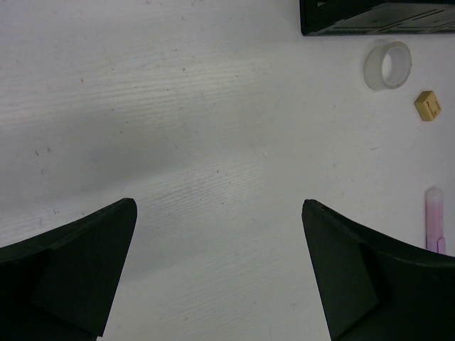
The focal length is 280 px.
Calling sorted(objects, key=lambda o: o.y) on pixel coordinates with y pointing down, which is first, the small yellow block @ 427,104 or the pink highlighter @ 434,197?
the small yellow block

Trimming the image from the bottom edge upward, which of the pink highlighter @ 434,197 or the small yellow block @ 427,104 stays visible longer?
the small yellow block

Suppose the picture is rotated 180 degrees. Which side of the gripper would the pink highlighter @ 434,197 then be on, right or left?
left

